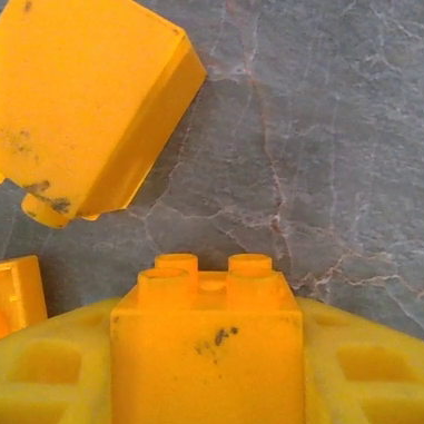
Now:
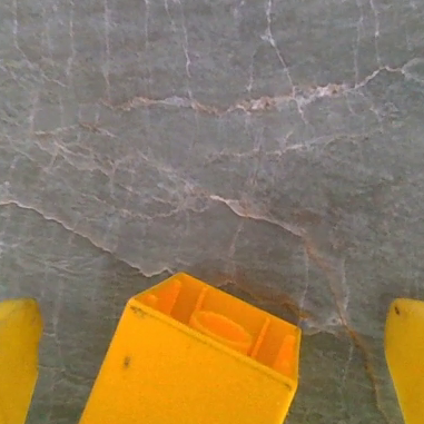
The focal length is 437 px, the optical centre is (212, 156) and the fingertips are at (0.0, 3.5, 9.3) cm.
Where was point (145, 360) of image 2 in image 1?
[46, 3]
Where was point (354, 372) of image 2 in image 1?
[248, 117]
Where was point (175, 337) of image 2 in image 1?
out of view
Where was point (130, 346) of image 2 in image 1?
out of view
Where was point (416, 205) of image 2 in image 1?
out of view
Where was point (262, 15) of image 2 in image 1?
out of view
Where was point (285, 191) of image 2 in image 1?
out of view
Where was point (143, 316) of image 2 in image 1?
out of view
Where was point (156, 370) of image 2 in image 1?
[55, 11]
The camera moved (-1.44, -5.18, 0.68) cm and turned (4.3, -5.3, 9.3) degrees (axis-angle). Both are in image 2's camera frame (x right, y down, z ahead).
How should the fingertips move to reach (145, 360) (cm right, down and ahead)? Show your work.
Match in image 1: (46, 3)
Lens distortion: small
Without the rotation = (46, 3) rotated by (-4.3, 5.3, -9.3) degrees = (75, 67)
Shift in y = 67 - 360 = -293 px
Pixels from centre = 67 - 156 = -89 px
Depth = (focal length · move down - pixels from centre · move ahead) / shift = (437 · (-5.18) - (-89) · 0.68) / (-293) = (-2263.66 - (-60.52)) / (-293) = -2203.14 / (-293) = 7.5 cm
Right of the camera = (x - centre x) · depth / focal length = (145 - 212) · 7.5 / 437 = -1.1 cm
Down from the camera = (y - centre y) · depth / focal length = (360 - 156) · 7.5 / 437 = 3.5 cm
From the fingertips = (right, down, depth) - fingertips = (-1.1, 3.5, 7.5) - (0.0, 3.5, 9.3) = (-1.1, 0.0, -1.8) cm
Would closing now pinch that exact spot? yes
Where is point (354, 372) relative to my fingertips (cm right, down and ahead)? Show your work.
Match in image 1: (248, 117)
Lens distortion: small
Without the rotation = (248, 117) rotated by (-4.3, 5.3, -9.3) degrees = (285, 141)
Shift in y = 141 - 372 = -231 px
Pixels from centre = 141 - 156 = -15 px
Depth = (focal length · move down - pixels from centre · move ahead) / shift = (437 · (-5.18) - (-15) · 0.68) / (-231) = (-2263.66 - (-10.2)) / (-231) = -2253.46 / (-231) = 9.8 cm
Right of the camera = (x - centre x) · depth / focal length = (354 - 212) · 9.8 / 437 = 3.2 cm
Down from the camera = (y - centre y) · depth / focal length = (372 - 156) · 9.8 / 437 = 4.8 cm
From the fingertips = (right, down, depth) - fingertips = (3.2, 4.8, 9.8) - (0.0, 3.5, 9.3) = (3.2, 1.3, 0.5) cm
Would closing now pinch that exact spot? maybe
